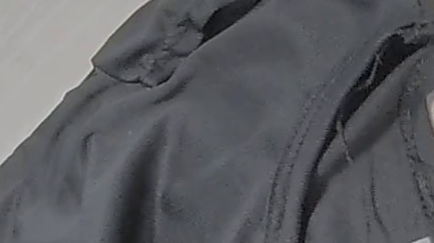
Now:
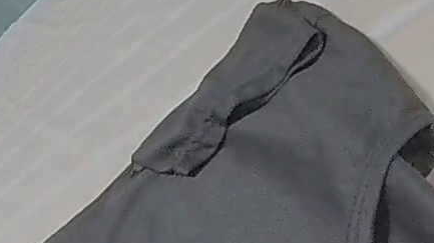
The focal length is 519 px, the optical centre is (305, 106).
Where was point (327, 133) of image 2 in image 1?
[355, 33]
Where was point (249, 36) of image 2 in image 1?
out of view
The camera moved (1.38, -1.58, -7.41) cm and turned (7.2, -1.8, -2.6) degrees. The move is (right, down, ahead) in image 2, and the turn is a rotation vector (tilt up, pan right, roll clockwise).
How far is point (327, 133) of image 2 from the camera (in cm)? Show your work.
Match in image 1: (355, 33)
Lens distortion: small
Corrected for the turn = (355, 33) rotated by (-7.2, 1.8, 2.6) degrees = (373, 101)
Shift in x = 373 − 327 = 46 px
Pixels from centre = 373 − 305 = 68 px
Depth = (focal length × move right − pixels from centre × move ahead) ÷ shift = (519 × 1.38 − 68 × (-7.41)) ÷ 46 = (716.22 − (-503.88)) ÷ 46 = 1220.1 ÷ 46 = 26.5 cm
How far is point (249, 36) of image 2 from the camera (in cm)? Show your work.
Match in image 1: out of view, so can't triangulate
Depth ≈ 36.7 cm
